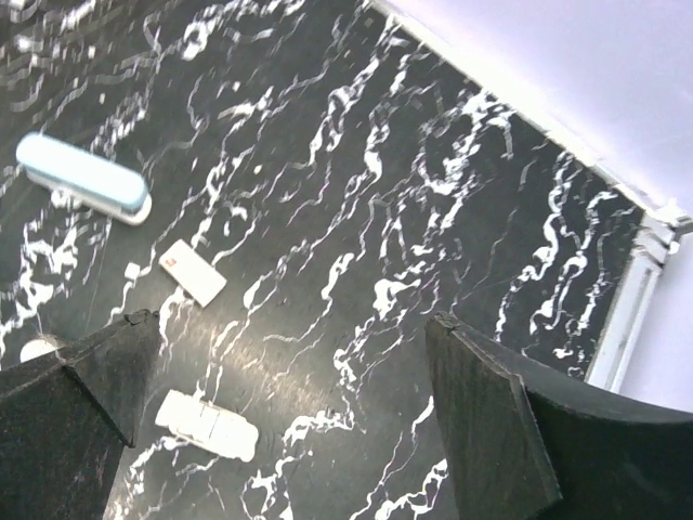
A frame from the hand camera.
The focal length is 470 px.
Physically, the small white block located at (206, 425) is about 0.08 meters in length.
Edge to edge, the small white block located at (206, 425) spans 0.03 meters.
The small white block located at (206, 425) has a depth from the camera of 0.38 meters.
